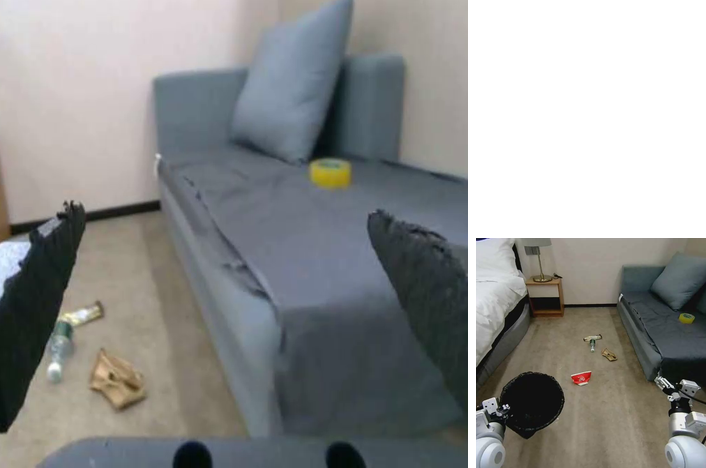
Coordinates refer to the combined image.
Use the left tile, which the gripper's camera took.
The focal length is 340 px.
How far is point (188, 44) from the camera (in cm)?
188.1
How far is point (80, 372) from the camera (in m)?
0.942
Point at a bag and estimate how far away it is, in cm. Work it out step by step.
Location: (117, 379)
Edge pixels: (94, 362), (139, 401)
Apparent size = sqrt((139 - 94)^2 + (401 - 362)^2) = 60 px
Real size ≈ 15.4 cm
Depth = focal length * real size / apparent size = 340 * 15.4 / 60 = 87.3 cm
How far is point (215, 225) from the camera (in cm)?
83.0
